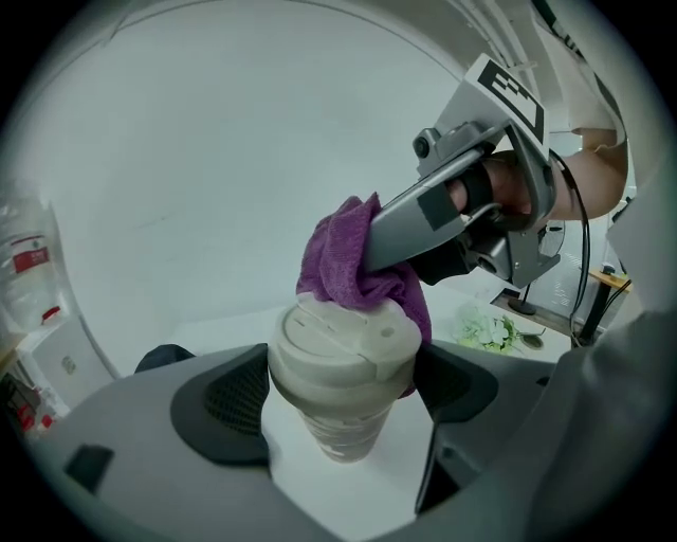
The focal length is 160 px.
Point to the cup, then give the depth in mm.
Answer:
(339, 372), 74 mm

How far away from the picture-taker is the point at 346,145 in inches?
17.96

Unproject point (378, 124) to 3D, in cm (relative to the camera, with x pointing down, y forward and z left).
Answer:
(-55.1, 47.8, -14.4)

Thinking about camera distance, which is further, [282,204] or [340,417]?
[282,204]

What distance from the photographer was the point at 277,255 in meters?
0.458

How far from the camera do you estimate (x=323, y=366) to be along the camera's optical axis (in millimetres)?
75

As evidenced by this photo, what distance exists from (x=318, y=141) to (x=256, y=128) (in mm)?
192

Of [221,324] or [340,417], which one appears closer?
[340,417]

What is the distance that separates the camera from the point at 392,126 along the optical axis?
50.2cm

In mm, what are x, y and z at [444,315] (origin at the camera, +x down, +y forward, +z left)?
(157, 462, -345)

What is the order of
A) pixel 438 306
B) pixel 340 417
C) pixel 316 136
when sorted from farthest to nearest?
pixel 438 306
pixel 316 136
pixel 340 417

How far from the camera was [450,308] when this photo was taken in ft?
1.621

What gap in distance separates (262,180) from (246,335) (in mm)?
412

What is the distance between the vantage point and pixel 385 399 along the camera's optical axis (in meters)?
0.080

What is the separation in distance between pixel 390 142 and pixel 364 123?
0.421 ft

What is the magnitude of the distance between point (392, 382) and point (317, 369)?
0.047 meters

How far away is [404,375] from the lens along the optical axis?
0.085 metres

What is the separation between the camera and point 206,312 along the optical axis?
0.398 meters
